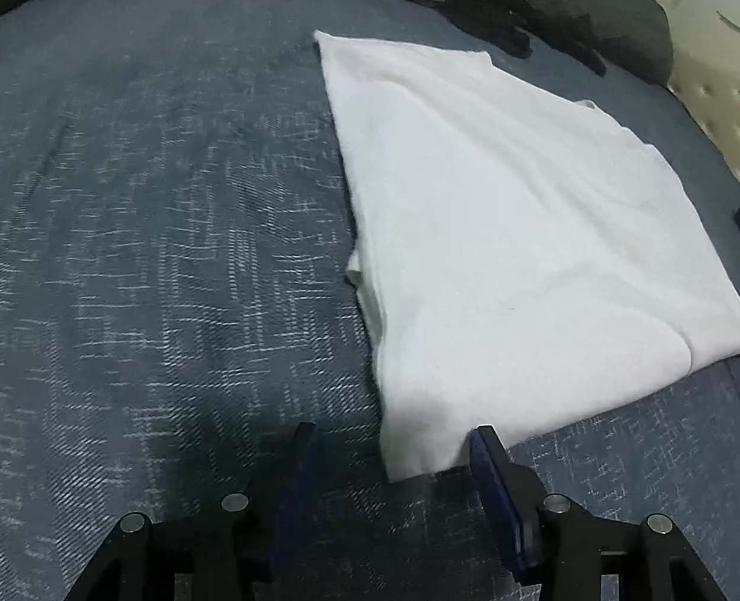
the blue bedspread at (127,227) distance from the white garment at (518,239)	16.9 centimetres
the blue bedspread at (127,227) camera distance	11.7 centimetres
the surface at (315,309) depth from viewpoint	12.4 centimetres
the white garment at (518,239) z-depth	16.3 centimetres
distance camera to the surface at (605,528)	5.5 centimetres
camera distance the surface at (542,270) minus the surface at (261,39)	-6.4 centimetres
